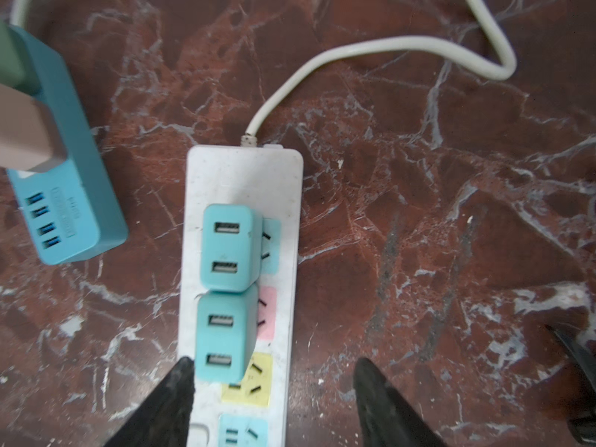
(1) Where along the depth axis is the teal plug at (223, 336), counting from the camera?
Solution: 120 millimeters
(2) Work out how far the white power strip at (243, 174) is from the camera's viewpoint.
Solution: 165 millimeters
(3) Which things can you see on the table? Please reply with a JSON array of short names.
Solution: ["white power strip", "teal plug", "teal plug", "blue power strip", "white cable", "black object at the right edge"]
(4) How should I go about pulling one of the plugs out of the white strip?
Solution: Hold the strip steady, grip the plug by its sides and pull it straight up.
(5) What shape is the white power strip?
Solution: A long rectangle with rounded corners
